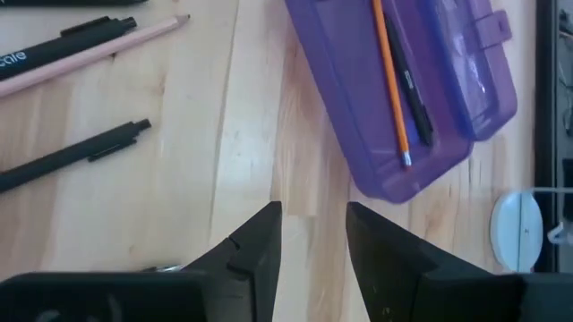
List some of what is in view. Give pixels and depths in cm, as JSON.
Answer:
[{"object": "orange pencil", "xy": [390, 80], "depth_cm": 28.8}, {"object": "black pen", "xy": [414, 102], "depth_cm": 30.0}]

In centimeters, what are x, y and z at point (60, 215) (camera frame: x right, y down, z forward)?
(-13.7, 3.1, 17.4)

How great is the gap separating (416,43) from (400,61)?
2.8 centimetres

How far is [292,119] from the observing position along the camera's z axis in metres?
0.246

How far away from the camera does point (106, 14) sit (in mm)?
189

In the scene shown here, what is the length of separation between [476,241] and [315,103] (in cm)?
26.7

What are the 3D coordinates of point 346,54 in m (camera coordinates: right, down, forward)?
(0.056, -0.103, 0.273)

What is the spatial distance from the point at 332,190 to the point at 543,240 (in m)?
0.340

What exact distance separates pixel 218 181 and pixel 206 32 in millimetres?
112

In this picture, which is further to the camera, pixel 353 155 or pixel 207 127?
pixel 353 155

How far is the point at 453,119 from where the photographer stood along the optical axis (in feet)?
0.995

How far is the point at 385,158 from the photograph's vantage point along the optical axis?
0.938ft

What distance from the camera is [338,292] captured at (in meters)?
0.258

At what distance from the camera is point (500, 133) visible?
380mm

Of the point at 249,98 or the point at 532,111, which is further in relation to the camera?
the point at 532,111

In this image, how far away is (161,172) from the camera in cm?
20.0

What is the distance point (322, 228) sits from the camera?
0.254 m

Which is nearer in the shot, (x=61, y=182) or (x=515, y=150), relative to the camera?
(x=61, y=182)
